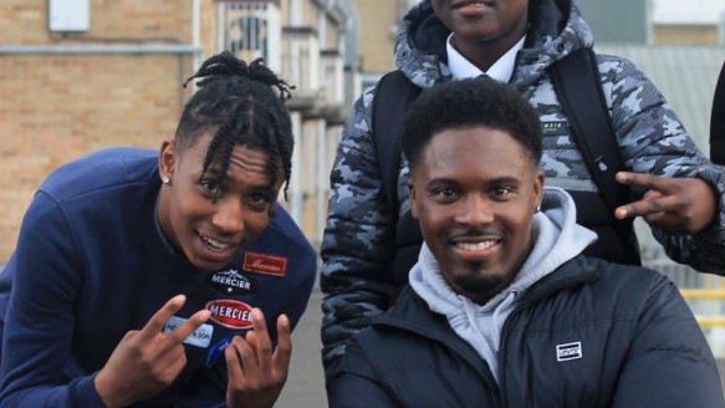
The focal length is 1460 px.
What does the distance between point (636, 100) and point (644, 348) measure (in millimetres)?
677

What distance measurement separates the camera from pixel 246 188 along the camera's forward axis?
319 cm

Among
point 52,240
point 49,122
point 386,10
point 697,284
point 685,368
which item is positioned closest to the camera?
point 685,368

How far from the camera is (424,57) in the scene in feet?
11.2

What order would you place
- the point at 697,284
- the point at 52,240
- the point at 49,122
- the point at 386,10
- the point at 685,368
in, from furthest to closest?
the point at 386,10 → the point at 49,122 → the point at 697,284 → the point at 52,240 → the point at 685,368

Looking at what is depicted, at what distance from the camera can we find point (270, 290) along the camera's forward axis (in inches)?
134

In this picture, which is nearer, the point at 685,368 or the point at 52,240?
the point at 685,368

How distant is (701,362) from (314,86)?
2316 cm

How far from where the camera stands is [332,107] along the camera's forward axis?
2962cm

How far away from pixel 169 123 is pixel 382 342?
19306 millimetres

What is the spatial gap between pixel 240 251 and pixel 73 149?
19.0 metres

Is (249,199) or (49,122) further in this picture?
(49,122)

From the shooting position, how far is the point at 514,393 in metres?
2.81

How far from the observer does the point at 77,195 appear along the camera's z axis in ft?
11.0

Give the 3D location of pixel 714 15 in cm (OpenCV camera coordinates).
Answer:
(1338, -716, 5568)

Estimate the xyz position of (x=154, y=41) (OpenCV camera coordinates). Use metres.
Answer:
(-3.14, -2.45, 21.98)

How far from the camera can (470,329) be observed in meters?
2.88

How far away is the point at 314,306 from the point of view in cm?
1781

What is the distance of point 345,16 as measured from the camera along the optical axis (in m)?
39.8

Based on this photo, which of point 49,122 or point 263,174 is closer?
point 263,174

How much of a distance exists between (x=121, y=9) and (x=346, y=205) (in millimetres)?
19163

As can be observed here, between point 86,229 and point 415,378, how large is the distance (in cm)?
90

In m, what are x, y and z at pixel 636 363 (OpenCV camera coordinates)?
(0.52, 0.30, 2.78)
